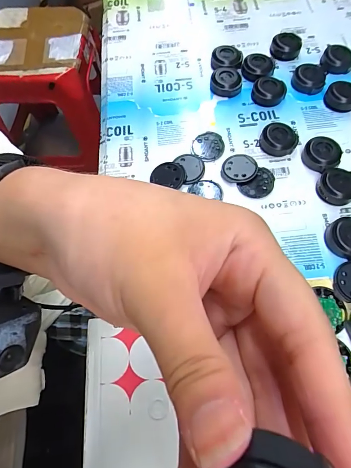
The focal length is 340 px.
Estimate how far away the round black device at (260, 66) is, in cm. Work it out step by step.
Opposite edges: (241, 67), (275, 67)
Physical size: about 3.3 cm
Size in pixels = 275 - 241 = 34 px
Distance from the camera = focal length * physical size / size in pixels = 340 * 3.3 / 34 = 33.0 cm
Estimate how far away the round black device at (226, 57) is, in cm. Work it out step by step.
Opposite edges: (210, 58), (242, 58)
Physical size: about 3.2 cm
Size in pixels = 242 - 210 = 32 px
Distance from the camera = focal length * physical size / size in pixels = 340 * 3.2 / 32 = 34.0 cm
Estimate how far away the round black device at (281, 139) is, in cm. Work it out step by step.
Opposite edges: (258, 140), (298, 140)
Physical size: about 3.5 cm
Size in pixels = 298 - 258 = 40 px
Distance from the camera = focal length * physical size / size in pixels = 340 * 3.5 / 40 = 29.8 cm
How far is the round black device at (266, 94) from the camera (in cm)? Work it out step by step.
Opposite edges: (251, 92), (286, 92)
Physical size: about 3.3 cm
Size in pixels = 286 - 251 = 35 px
Distance from the camera = focal length * physical size / size in pixels = 340 * 3.3 / 35 = 32.1 cm
